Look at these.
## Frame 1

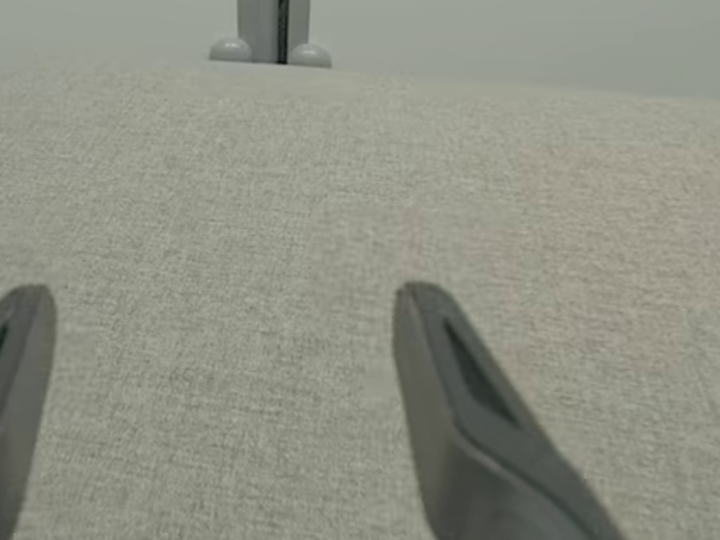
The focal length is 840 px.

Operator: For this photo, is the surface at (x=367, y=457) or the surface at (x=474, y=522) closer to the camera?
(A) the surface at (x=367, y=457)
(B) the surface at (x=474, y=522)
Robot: (B) the surface at (x=474, y=522)
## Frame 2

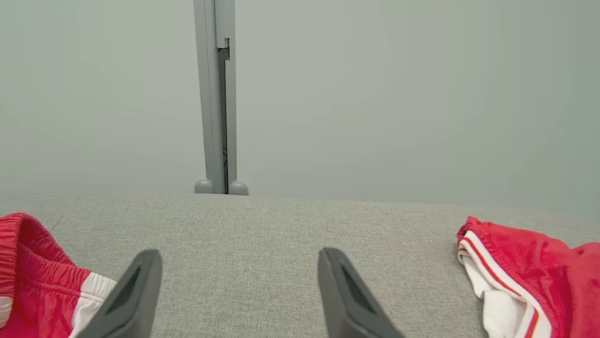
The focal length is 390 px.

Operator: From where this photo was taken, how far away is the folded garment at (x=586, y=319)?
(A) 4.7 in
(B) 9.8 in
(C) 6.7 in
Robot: (B) 9.8 in
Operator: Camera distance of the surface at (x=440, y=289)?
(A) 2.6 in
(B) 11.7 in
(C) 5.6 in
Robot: (B) 11.7 in
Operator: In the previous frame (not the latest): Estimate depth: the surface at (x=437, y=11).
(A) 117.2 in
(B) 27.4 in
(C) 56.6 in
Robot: (B) 27.4 in
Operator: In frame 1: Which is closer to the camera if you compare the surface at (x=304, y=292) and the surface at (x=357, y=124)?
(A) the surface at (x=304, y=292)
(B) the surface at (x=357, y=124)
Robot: (A) the surface at (x=304, y=292)
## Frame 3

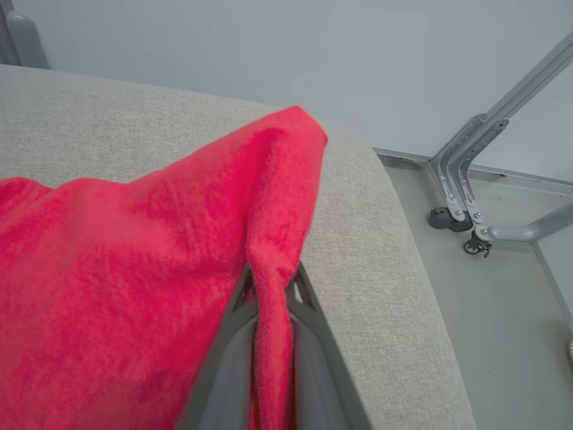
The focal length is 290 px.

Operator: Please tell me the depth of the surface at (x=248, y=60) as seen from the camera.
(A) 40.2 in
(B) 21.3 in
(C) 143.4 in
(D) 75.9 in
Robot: (B) 21.3 in
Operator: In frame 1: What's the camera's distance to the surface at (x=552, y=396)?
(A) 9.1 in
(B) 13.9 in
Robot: (A) 9.1 in
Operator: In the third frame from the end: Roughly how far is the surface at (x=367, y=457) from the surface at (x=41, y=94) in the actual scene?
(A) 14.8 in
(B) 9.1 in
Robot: (B) 9.1 in
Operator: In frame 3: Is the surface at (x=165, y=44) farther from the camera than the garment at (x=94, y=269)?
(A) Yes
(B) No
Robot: (A) Yes
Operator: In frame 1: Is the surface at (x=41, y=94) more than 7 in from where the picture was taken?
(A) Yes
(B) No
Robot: (A) Yes
